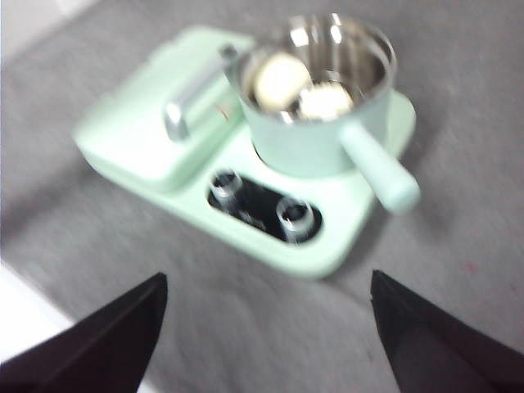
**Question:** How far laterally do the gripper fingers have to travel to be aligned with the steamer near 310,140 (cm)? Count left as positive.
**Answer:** -3.9

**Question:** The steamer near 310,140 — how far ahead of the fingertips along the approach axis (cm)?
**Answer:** 23.5

